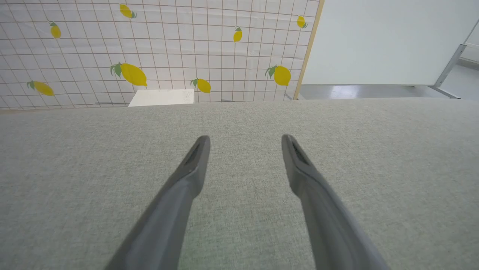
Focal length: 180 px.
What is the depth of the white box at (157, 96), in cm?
66.4
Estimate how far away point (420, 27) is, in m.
0.97
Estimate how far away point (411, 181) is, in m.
0.17
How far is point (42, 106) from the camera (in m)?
0.71
